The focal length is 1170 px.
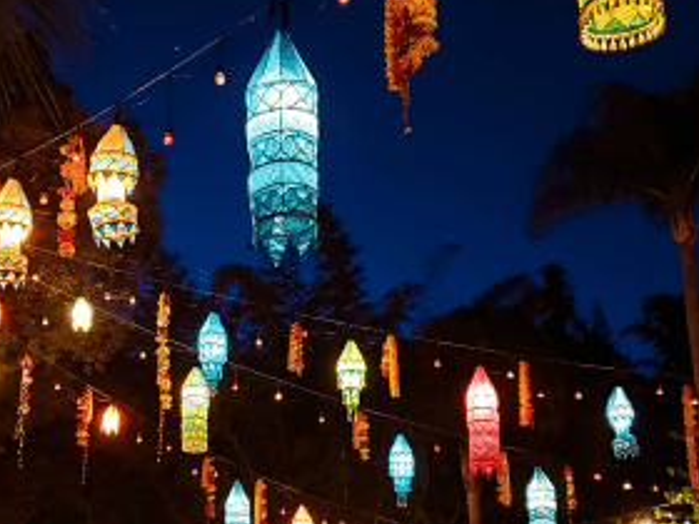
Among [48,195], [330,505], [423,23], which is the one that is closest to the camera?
[423,23]

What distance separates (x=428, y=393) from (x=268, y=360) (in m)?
4.95

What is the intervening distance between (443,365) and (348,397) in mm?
13283

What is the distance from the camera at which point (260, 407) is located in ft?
102

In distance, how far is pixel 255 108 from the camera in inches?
375

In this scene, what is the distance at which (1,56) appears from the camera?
176 inches

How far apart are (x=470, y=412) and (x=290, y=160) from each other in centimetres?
855

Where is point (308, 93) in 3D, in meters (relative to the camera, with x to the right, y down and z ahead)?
(-0.34, -1.35, 9.54)

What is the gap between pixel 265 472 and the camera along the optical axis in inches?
1205

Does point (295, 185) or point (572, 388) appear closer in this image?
point (295, 185)

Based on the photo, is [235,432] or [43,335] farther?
[235,432]

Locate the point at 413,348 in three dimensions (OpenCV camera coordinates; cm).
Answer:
(171, 233, 3154)

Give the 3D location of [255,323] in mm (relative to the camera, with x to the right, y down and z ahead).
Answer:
(-2836, 1863, 35337)

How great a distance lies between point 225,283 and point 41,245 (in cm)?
1647

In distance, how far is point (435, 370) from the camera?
1202 inches

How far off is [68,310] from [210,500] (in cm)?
936

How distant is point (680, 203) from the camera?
74.2 ft

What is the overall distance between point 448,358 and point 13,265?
1821cm

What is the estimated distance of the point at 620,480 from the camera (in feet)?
90.8

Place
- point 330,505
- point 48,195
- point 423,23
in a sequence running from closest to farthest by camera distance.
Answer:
1. point 423,23
2. point 48,195
3. point 330,505

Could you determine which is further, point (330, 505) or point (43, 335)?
point (330, 505)

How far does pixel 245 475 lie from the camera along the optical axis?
30.1 m

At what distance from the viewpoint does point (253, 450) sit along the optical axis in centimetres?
3090
